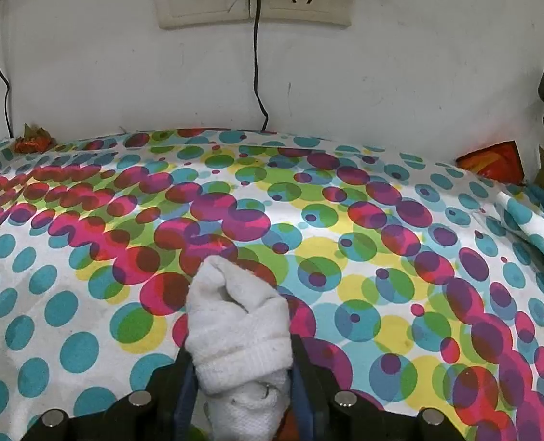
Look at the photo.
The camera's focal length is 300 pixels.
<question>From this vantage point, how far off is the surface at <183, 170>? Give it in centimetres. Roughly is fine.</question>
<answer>24 centimetres</answer>
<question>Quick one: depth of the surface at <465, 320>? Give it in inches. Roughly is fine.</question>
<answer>5 inches</answer>
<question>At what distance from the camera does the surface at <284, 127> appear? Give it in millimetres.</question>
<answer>285 millimetres</answer>
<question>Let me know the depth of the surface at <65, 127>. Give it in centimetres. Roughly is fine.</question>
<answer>30 centimetres</answer>
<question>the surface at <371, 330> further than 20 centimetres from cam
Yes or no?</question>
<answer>no</answer>
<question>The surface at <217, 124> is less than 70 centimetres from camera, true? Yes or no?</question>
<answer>yes</answer>
